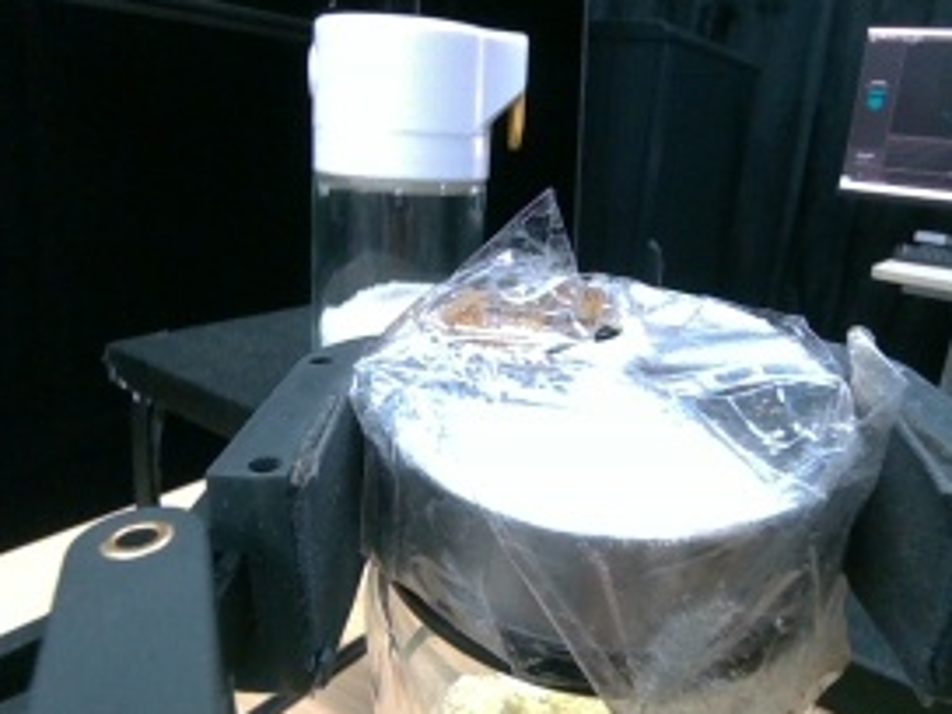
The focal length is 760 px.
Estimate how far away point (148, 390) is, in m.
0.302
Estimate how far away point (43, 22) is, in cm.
103.0
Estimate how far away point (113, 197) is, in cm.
116.9
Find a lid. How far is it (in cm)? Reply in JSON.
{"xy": [418, 78], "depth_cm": 23.0}
